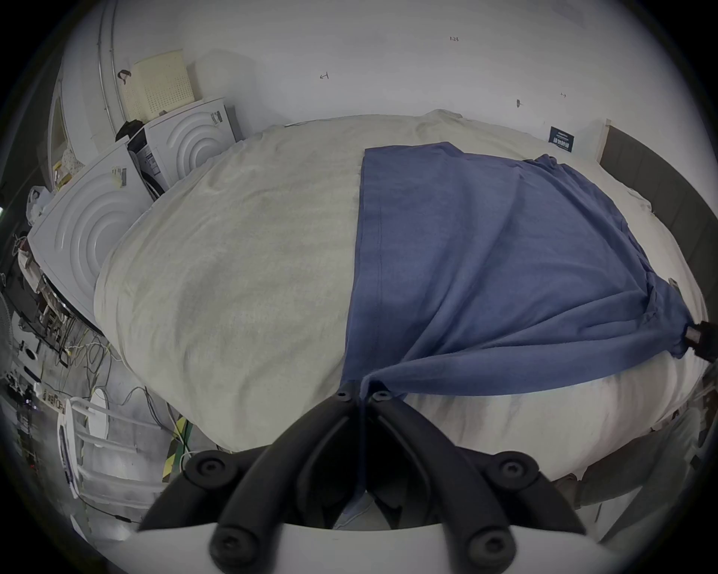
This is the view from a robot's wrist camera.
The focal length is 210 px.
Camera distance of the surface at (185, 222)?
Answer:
Approximately 30.8 centimeters
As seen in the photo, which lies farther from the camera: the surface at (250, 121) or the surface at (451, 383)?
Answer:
The surface at (250, 121)
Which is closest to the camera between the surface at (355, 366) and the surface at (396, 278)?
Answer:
The surface at (355, 366)
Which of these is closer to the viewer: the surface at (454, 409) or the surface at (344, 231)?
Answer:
The surface at (454, 409)
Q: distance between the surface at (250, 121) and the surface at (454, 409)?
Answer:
Approximately 159.4 centimeters
